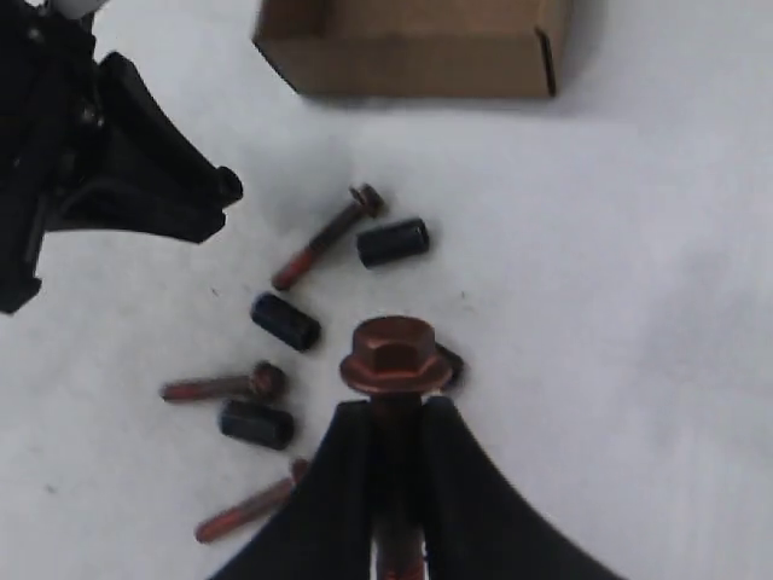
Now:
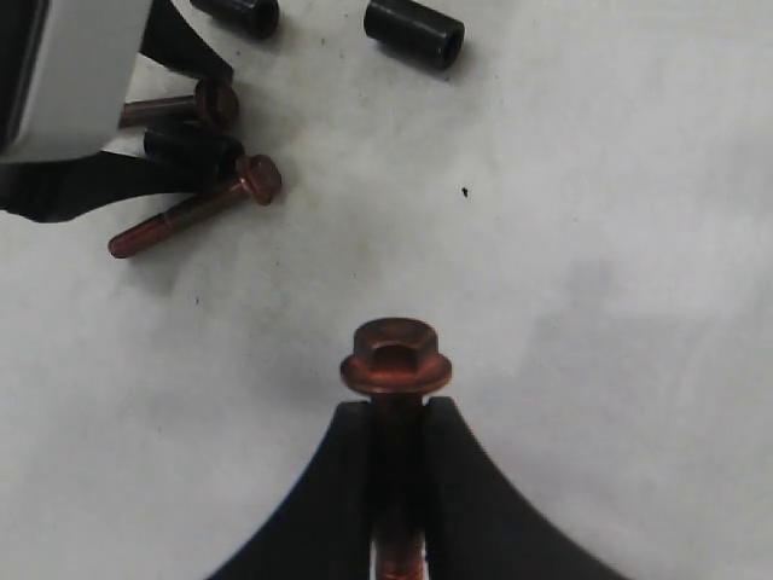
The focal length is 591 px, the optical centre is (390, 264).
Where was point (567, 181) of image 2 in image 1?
[548, 488]
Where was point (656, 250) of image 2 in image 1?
[624, 557]
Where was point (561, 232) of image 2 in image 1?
hidden
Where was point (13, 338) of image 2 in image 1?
out of view
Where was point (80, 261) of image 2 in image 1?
[163, 531]
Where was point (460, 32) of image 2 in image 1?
[455, 359]
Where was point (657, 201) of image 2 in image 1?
[622, 512]
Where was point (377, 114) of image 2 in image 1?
hidden
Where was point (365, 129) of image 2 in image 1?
hidden
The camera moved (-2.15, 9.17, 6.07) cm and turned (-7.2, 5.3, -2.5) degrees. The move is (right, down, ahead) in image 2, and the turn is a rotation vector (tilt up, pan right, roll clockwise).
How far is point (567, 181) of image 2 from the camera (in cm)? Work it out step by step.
In image 1: (548, 488)
Lens distortion: small
Corrected for the turn = (548, 488) rotated by (7.2, -5.3, 2.5) degrees = (478, 408)
Disparity in y = 408 − 181 = 227 px
Pixels from centre = 408 − 264 = 144 px
Depth = (focal length × move down − pixels from centre × move ahead) / disparity = (591 × 9.17 − 144 × 6.07) / 227 = (5419.47 − 874.08) / 227 = 4545.39 / 227 = 20.0 cm
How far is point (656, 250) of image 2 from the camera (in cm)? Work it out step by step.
In image 1: (624, 557)
Lens distortion: small
Corrected for the turn = (624, 557) rotated by (7.2, -5.3, 2.5) degrees = (542, 470)
Disparity in y = 470 − 250 = 220 px
Pixels from centre = 470 − 264 = 206 px
Depth = (focal length × move down − pixels from centre × move ahead) / disparity = (591 × 9.17 − 206 × 6.07) / 220 = (5419.47 − 1250.42) / 220 = 4169.05 / 220 = 19.0 cm
